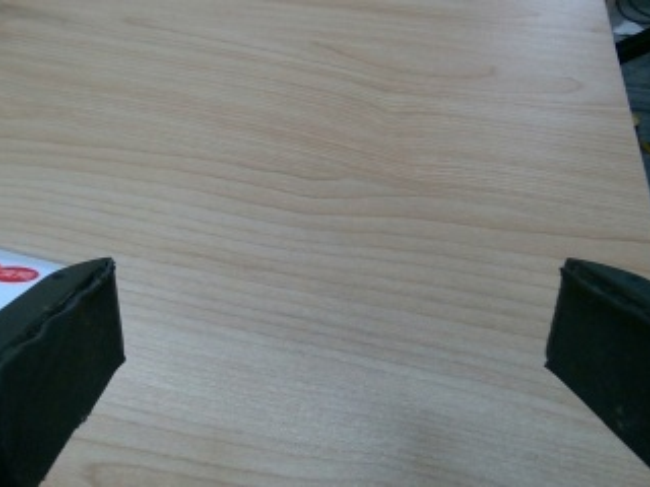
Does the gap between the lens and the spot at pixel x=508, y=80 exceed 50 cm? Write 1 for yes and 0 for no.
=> 0
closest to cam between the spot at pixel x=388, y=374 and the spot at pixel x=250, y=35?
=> The spot at pixel x=388, y=374.
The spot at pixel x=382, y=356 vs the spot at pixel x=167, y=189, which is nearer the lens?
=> The spot at pixel x=382, y=356.
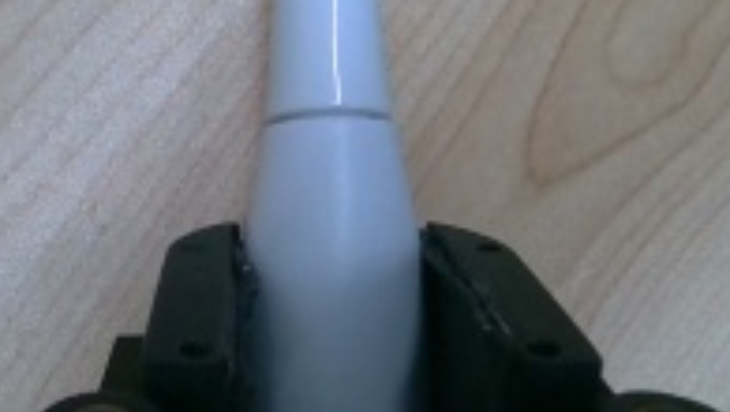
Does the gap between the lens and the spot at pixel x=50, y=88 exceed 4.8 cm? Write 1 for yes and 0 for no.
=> 1
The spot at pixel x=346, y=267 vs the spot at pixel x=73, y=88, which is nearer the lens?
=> The spot at pixel x=346, y=267.
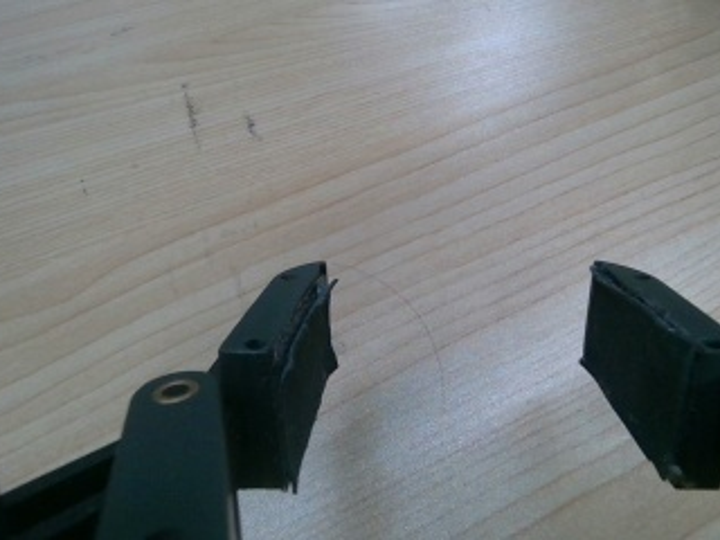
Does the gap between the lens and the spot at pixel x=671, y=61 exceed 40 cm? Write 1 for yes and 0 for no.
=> 0
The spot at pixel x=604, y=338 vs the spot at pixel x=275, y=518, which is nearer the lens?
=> The spot at pixel x=604, y=338.
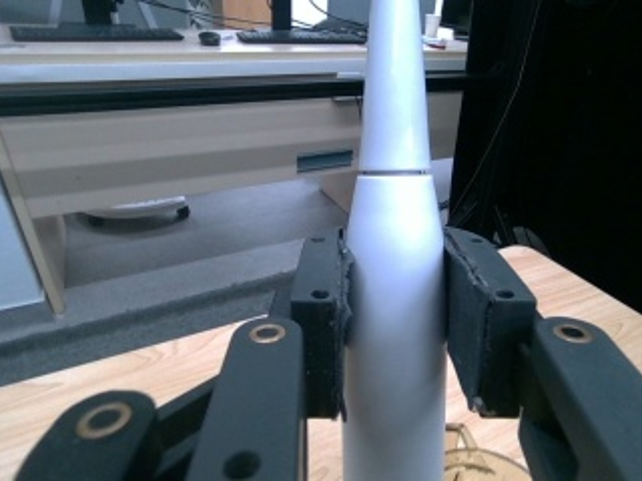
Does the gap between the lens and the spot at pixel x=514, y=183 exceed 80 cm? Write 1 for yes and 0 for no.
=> 1
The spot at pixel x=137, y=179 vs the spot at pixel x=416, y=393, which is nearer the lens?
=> The spot at pixel x=416, y=393.
